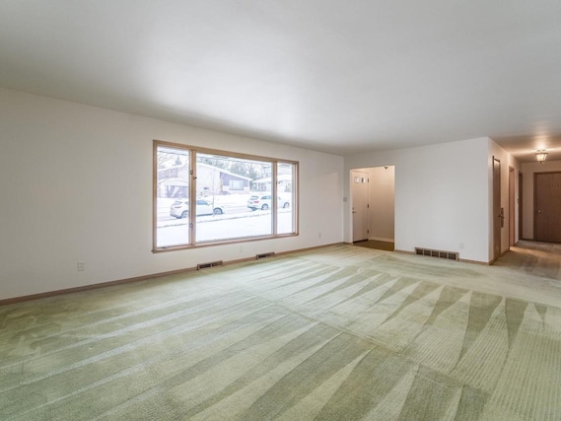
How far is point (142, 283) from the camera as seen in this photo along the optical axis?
4.17 m

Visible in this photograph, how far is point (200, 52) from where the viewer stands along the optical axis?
242 centimetres

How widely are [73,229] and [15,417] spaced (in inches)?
106

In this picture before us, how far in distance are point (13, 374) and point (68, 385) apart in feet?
1.73

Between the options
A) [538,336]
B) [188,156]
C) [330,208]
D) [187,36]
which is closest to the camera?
[187,36]

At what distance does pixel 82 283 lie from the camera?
3.80 metres

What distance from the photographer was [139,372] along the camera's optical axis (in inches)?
79.9

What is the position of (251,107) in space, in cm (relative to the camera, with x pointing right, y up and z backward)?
(-41, 147, -385)

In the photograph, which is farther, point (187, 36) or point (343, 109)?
point (343, 109)

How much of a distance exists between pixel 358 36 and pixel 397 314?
111 inches

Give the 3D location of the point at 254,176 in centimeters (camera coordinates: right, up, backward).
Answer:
(-58, 76, -603)

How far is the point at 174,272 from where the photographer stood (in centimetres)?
466

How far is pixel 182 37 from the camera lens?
2.19 m

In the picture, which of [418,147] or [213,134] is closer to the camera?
[213,134]

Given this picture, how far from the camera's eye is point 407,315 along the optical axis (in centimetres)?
305

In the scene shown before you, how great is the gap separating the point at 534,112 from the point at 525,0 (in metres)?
3.01

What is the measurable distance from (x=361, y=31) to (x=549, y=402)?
2888mm

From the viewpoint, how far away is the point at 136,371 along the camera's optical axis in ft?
6.70

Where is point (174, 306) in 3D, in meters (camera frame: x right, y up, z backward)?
(-1.31, -1.17, -3.28)

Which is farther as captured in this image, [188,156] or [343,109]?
[188,156]

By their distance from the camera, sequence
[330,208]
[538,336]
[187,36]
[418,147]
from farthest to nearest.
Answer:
[330,208] > [418,147] > [538,336] > [187,36]

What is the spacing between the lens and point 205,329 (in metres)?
2.70

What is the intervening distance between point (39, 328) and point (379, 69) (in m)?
4.30
